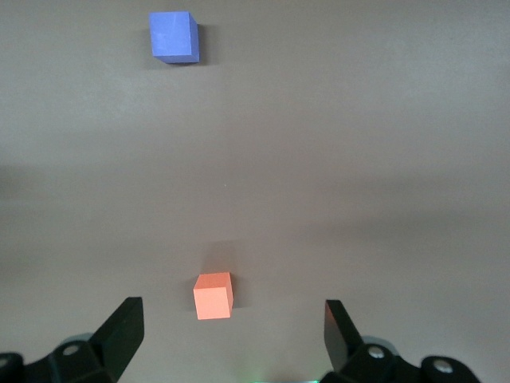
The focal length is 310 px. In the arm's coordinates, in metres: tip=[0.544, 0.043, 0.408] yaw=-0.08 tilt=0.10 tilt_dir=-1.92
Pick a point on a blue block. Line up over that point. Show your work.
Blue block: pixel (174, 29)
Spot straight below the gripper: (254, 178)
Error right in the picture ≈ -0.117 m
Error up in the picture ≈ 0.236 m
Picture right, in the arm's axes = (cos(yaw), sin(yaw)) = (cos(-0.08), sin(-0.08)) = (0.997, -0.080)
Picture up, in the arm's axes = (-sin(yaw), cos(yaw)) = (0.080, 0.997)
Move = error right × picture right + error up × picture up = -0.117 × (0.997, -0.080) + 0.236 × (0.080, 0.997) = (-0.098, 0.245) m
New position = tip + move = (0.544, 0.043) + (-0.098, 0.245) = (0.446, 0.288) m
Length of the move = √((-0.098)² + 0.245²) = 0.264 m
Lined up already (within 0.02 m)? 0.264 ≥ 0.02, so no
